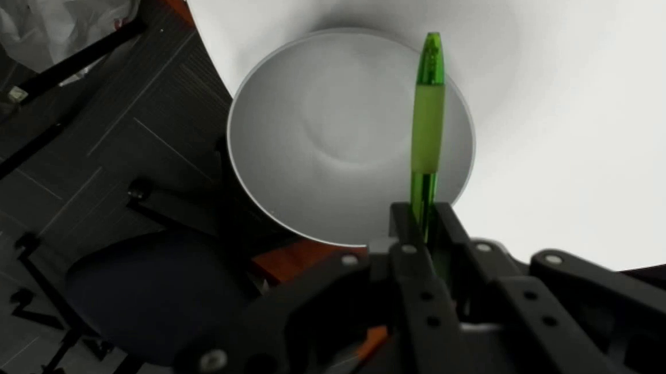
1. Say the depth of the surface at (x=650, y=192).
360mm.
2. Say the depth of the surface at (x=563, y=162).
354mm.
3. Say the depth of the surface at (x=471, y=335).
93mm.
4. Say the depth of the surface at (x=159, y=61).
1184mm.
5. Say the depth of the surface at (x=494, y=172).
368mm.
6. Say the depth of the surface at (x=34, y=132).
1385mm.
